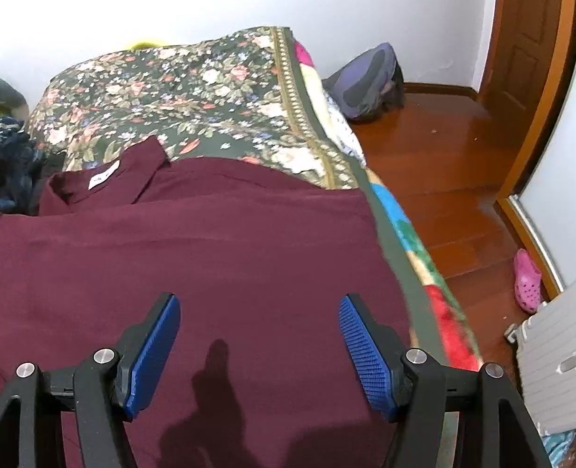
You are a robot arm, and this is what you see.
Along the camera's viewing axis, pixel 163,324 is 9 centimeters out.
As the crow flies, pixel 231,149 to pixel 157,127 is 15 centimeters.
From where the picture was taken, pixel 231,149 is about 31 centimeters away.
